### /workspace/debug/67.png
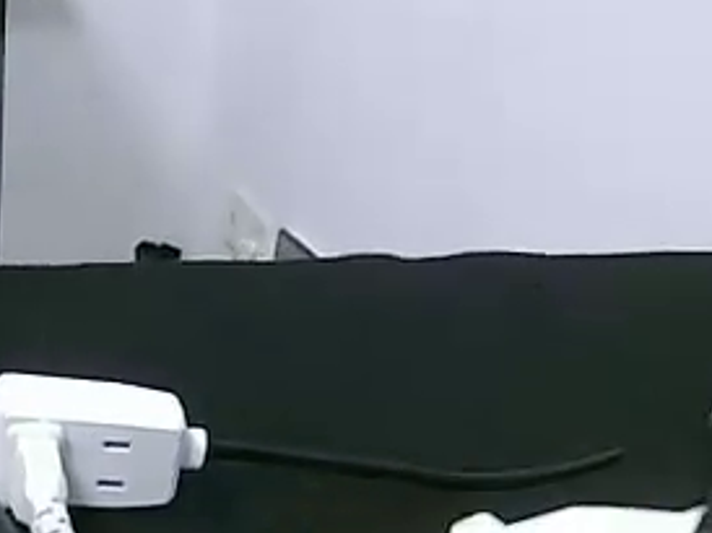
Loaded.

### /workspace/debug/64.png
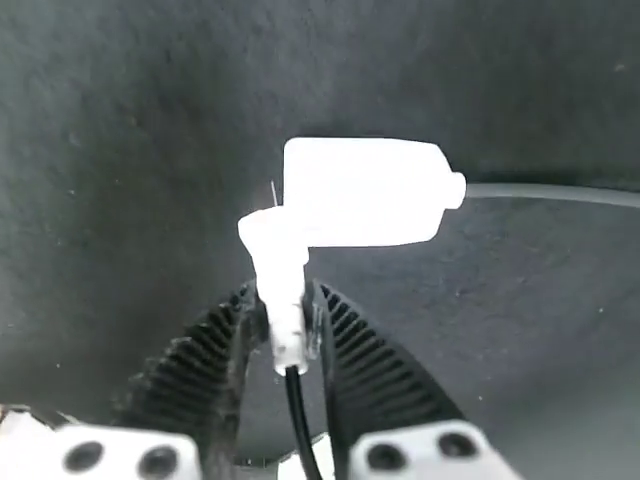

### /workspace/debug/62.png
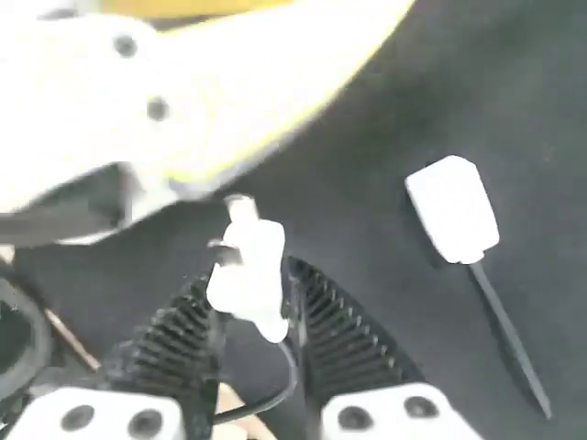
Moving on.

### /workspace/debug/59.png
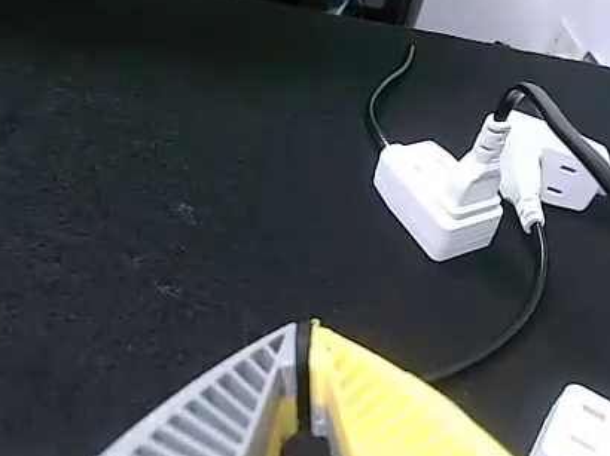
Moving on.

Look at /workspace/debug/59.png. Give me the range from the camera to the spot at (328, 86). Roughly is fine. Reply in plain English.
32 cm or so.
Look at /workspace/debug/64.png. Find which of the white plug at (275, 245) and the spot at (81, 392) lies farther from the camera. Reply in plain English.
The more distant is the spot at (81, 392).
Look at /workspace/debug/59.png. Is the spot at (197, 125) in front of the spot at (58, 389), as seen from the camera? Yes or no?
no
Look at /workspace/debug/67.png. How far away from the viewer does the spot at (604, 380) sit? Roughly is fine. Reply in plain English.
Around 42 cm.
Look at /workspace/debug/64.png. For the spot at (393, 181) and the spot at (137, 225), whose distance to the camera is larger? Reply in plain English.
I'd go with the spot at (137, 225).
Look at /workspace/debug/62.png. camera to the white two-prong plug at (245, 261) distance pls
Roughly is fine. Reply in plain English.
Depth: 11 cm.
